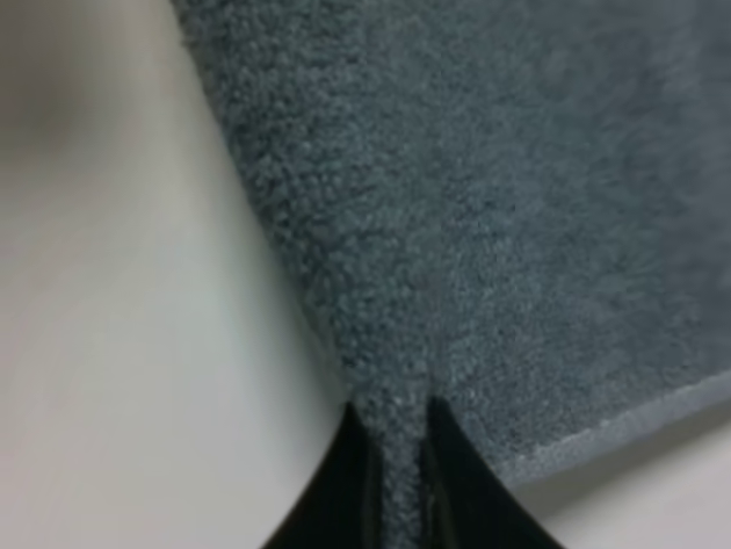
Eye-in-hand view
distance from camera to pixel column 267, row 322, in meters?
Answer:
0.202
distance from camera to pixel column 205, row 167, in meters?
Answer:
0.203
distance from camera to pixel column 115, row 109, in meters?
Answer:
0.201
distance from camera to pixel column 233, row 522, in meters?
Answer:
0.201
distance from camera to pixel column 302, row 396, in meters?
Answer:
0.202
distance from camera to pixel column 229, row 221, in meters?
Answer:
0.203
